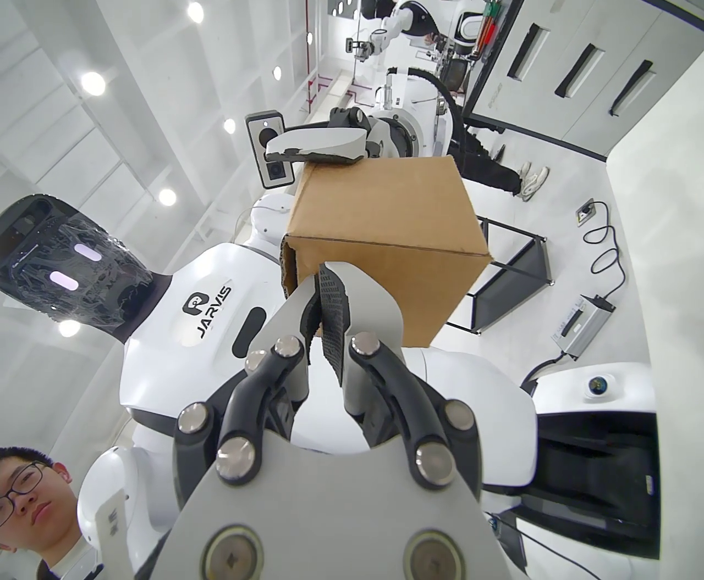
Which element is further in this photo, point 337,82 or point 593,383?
point 337,82

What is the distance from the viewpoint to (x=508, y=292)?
1747 millimetres

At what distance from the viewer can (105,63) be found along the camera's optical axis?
9.847ft

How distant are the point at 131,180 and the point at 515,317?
4884mm

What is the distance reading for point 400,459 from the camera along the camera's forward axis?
0.060 metres

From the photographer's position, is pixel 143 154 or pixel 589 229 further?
pixel 143 154

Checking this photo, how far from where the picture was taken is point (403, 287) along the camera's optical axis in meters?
0.124

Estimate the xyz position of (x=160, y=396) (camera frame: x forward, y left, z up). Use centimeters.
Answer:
(31.4, 22.3, -13.5)

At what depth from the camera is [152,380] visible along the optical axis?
0.324 metres

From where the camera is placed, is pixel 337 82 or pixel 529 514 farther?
pixel 337 82

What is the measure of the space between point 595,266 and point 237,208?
16.952ft

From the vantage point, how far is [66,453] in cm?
360.1

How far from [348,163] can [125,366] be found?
42.4 cm

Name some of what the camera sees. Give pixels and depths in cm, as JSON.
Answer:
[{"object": "carton", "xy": [385, 218], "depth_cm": 11.4}]

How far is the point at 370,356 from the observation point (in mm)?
80

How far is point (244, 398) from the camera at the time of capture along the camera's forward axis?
0.234ft

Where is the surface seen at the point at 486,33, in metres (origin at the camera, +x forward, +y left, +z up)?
(0.730, -0.424, 0.755)

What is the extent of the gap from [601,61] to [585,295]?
1032 mm
